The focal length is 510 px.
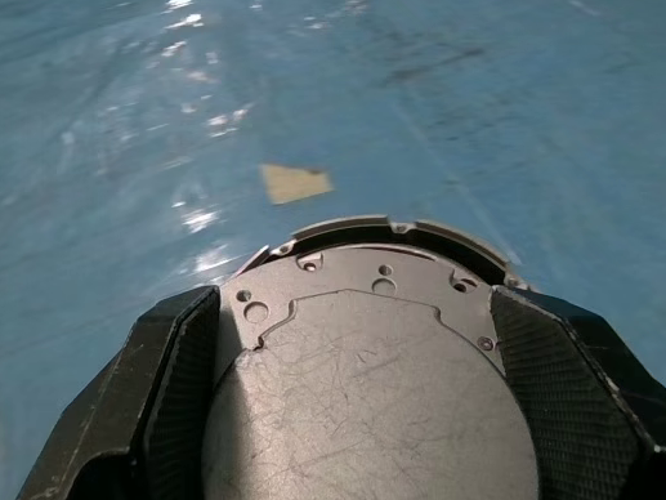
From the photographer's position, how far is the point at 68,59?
1.018 feet

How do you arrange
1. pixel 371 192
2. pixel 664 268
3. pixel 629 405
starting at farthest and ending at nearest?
1. pixel 371 192
2. pixel 664 268
3. pixel 629 405

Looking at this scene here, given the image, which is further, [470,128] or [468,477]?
[470,128]

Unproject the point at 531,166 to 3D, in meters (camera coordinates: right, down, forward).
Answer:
(0.076, -0.032, 0.202)

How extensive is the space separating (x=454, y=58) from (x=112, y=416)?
0.243 meters

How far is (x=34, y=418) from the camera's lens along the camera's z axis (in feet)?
0.505

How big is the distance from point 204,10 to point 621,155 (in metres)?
0.263

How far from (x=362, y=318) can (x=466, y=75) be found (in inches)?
7.36

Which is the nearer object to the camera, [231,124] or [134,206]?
[134,206]

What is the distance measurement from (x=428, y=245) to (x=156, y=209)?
5.06 inches

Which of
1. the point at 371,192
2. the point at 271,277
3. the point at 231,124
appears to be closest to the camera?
the point at 271,277

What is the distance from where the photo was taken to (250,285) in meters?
0.104

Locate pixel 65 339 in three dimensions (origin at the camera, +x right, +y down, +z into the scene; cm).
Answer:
(-9.4, 3.2, 17.3)

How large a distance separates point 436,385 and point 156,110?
0.225m

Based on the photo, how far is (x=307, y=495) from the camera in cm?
7.5

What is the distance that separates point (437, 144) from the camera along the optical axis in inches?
8.52

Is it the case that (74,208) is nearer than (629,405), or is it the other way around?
(629,405)

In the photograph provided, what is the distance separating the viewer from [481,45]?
10.29 inches

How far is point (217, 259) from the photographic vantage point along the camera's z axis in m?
0.190

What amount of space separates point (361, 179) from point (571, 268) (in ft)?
0.274

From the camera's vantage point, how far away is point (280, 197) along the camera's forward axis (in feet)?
0.679

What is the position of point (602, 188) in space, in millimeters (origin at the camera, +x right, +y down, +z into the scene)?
(97, -22, 191)

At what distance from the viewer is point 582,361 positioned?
2.85 inches
